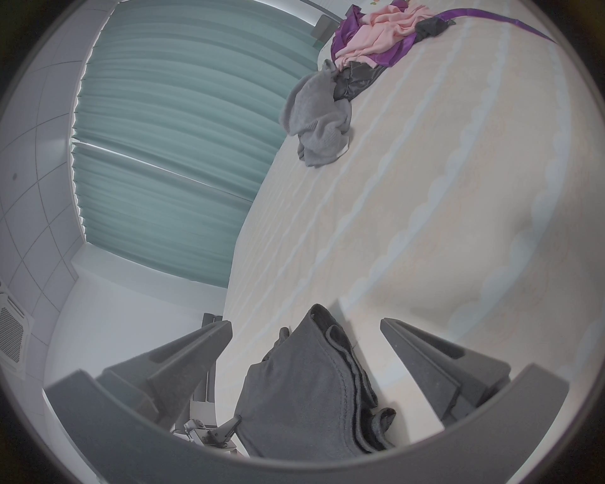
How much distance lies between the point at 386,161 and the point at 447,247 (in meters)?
0.12

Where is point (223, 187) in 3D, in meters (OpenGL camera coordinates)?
(-0.781, 0.544, -1.493)

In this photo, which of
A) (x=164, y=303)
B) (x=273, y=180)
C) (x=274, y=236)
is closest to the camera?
(x=274, y=236)

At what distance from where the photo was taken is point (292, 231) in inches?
13.20

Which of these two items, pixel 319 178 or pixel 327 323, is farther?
pixel 319 178

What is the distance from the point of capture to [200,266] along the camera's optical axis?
7.028 ft

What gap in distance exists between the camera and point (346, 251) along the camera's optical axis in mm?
180

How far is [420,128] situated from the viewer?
12.6 centimetres

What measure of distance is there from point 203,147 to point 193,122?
0.25 meters

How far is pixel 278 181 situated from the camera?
642 mm

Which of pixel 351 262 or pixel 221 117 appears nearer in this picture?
pixel 351 262

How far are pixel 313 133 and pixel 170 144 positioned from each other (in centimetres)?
163.1

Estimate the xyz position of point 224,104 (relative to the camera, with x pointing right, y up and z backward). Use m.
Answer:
(-0.636, 1.124, -1.004)

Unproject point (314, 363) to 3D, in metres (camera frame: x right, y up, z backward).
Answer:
(0.013, -0.128, -0.149)

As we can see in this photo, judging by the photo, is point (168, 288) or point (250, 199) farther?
point (168, 288)

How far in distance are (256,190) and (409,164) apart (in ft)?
5.28

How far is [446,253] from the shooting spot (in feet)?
0.29

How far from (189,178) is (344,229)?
1739 mm

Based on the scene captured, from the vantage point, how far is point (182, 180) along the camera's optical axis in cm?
134.5

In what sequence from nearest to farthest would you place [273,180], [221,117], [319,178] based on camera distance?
[319,178]
[273,180]
[221,117]

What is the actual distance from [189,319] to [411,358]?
9.850 ft

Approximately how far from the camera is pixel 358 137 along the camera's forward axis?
0.23m

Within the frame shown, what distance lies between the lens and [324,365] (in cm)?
13.7
